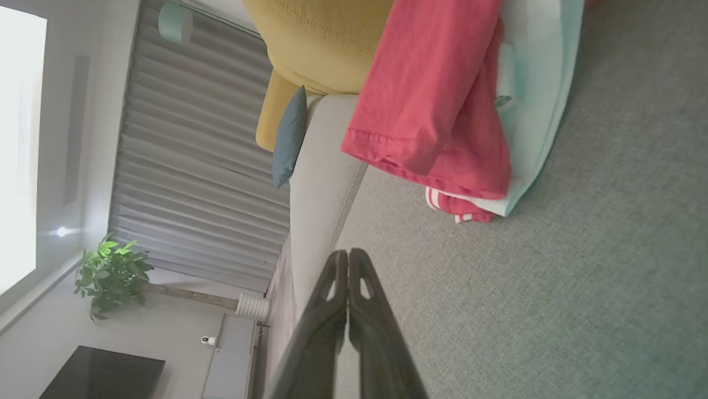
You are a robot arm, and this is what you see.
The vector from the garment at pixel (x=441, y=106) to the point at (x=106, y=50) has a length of 418.6 centimetres.
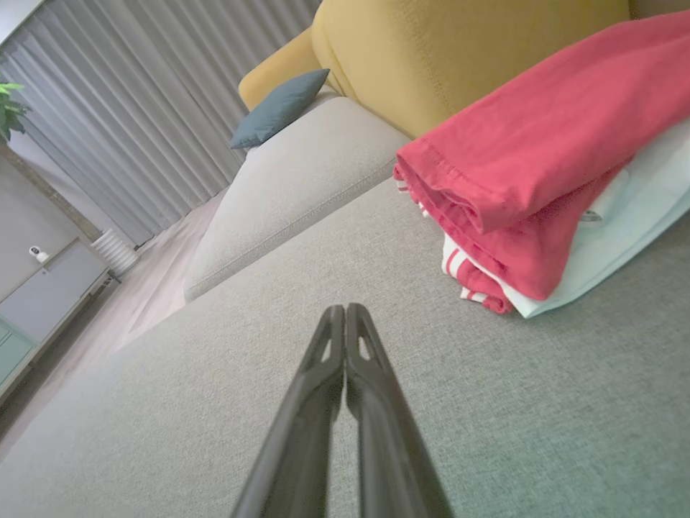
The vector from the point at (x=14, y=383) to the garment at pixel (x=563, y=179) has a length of 272.3 centimetres.
